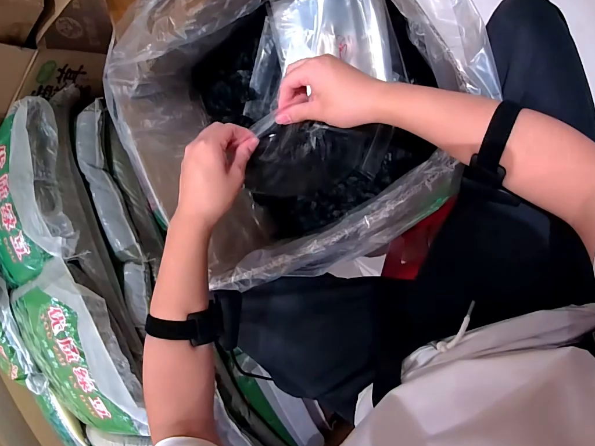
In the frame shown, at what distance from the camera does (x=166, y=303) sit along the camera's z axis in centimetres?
34.8

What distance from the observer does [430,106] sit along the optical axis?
29.6 centimetres

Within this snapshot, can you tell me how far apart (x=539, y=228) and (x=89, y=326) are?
72.0cm

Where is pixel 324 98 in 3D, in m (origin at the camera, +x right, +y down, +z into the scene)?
(0.027, -0.127, 0.349)

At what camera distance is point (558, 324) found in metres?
0.293

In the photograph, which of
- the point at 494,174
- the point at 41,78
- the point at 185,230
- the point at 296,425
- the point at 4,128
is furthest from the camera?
the point at 296,425

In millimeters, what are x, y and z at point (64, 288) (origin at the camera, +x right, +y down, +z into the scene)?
(-435, 124, 553)

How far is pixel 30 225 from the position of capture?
0.539 meters

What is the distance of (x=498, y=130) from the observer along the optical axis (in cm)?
26.2

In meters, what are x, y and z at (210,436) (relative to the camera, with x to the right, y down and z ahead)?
(-0.096, 0.231, 0.328)

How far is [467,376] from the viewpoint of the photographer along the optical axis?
27.7 centimetres

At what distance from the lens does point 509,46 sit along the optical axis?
318 millimetres

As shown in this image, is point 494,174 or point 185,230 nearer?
point 494,174

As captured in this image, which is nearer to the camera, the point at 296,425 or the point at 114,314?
the point at 114,314

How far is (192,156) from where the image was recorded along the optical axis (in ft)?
1.219

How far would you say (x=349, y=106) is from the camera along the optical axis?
34.0 cm

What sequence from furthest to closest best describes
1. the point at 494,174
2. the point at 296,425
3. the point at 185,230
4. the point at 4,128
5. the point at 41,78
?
the point at 296,425
the point at 41,78
the point at 4,128
the point at 185,230
the point at 494,174

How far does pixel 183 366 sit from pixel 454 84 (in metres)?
0.406

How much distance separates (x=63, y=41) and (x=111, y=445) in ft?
3.039

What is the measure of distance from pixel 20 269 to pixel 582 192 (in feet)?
3.000

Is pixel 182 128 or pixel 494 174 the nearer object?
pixel 494 174

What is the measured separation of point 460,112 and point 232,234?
461 mm

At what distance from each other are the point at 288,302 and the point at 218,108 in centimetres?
44.8
